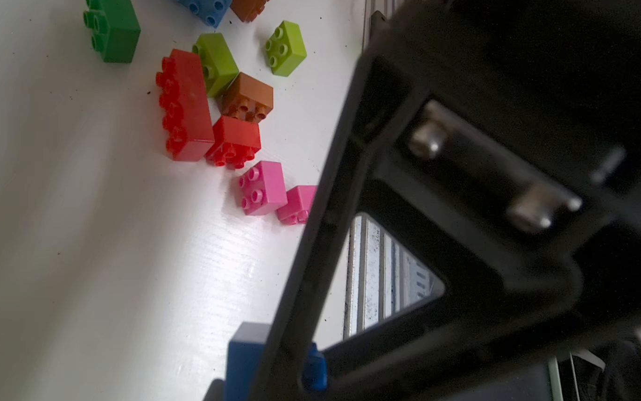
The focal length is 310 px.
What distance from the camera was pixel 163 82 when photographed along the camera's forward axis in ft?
0.684

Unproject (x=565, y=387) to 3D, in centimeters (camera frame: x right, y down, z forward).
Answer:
(37.9, 27.7, 54.7)

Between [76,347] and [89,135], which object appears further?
[89,135]

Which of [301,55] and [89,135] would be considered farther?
[301,55]

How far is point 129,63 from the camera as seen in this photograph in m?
0.210

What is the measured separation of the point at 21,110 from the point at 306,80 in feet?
0.822

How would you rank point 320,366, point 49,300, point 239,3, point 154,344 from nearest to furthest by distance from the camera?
point 320,366 → point 49,300 → point 154,344 → point 239,3

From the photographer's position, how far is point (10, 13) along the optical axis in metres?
0.165

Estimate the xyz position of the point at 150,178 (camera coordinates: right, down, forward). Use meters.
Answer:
(-0.116, -0.014, 0.197)

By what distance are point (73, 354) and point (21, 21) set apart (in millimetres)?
187

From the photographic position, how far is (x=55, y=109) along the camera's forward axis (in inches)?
6.62

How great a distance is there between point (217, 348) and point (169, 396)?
0.038 m

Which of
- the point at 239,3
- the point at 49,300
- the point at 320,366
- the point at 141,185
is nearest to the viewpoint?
the point at 320,366

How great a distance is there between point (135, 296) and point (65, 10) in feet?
0.598

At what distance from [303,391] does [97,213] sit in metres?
0.168

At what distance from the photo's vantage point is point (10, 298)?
0.131 metres

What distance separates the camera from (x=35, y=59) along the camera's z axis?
0.168m

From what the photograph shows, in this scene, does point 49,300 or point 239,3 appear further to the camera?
point 239,3

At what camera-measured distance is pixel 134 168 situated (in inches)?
7.55

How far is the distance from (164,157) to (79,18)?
10.2 centimetres

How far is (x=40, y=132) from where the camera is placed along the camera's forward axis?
0.523ft

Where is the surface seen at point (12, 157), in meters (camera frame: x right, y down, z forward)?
(-0.167, -0.022, 0.147)

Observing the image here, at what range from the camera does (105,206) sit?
173 millimetres
